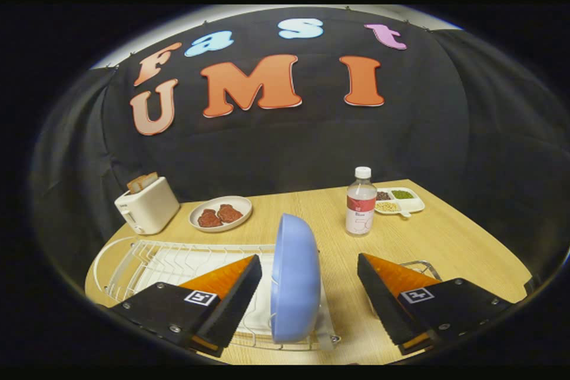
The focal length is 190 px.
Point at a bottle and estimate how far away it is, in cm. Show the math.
Position in the image: (360, 204)
Opposite edges: (346, 199), (375, 203)
Apparent size = sqrt((375 - 346)^2 + (203 - 199)^2) = 29 px
True size ≈ 5.8 cm
Distance from the camera = focal length * true size / apparent size = 190 * 5.8 / 29 = 38.0 cm
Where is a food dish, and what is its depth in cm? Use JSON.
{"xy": [220, 214], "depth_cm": 53.6}
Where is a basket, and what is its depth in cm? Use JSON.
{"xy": [422, 266], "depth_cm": 27.9}
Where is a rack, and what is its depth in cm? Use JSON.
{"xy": [157, 258], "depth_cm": 34.8}
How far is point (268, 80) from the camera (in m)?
0.497
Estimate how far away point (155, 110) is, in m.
0.498
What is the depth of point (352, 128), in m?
0.590
